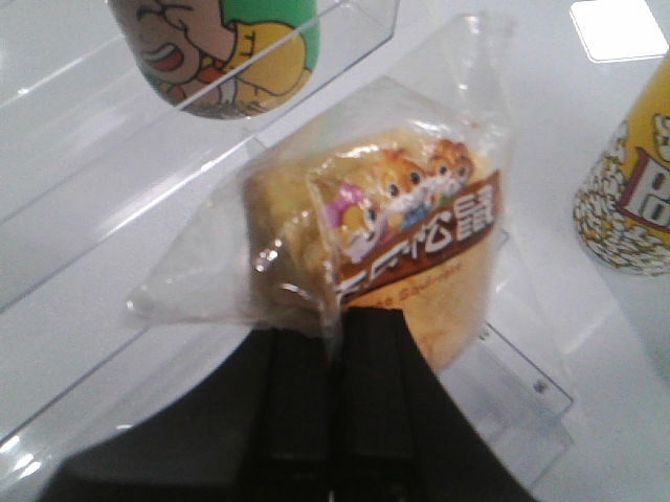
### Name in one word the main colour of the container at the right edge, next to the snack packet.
Yellow

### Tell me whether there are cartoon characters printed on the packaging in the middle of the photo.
Yes, cartoon animal characters are printed on it.

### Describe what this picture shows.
A clear plastic snack packet with cartoon animals and a brown printed band is at the tips of a black gripper, above clear plastic stands on a white surface, with colourful containers partly in view at the top and right.

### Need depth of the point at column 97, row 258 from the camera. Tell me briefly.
Roughly 371 mm from the viewpoint.

